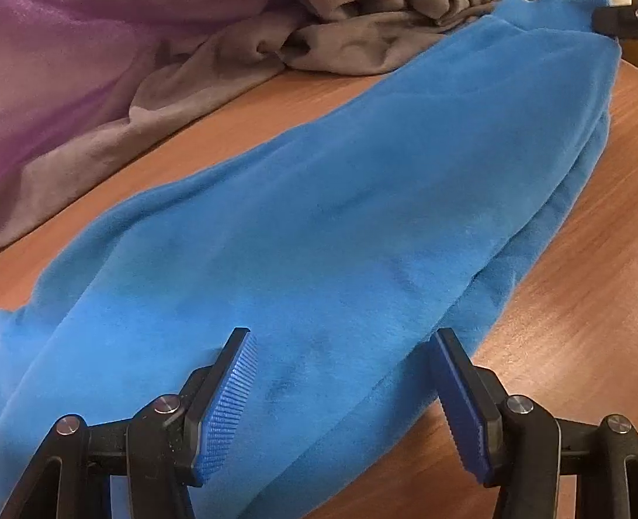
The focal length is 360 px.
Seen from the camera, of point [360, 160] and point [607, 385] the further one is point [360, 160].
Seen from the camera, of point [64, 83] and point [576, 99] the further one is point [64, 83].
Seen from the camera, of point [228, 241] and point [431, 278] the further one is point [228, 241].
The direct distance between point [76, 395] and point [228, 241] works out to 103 mm.
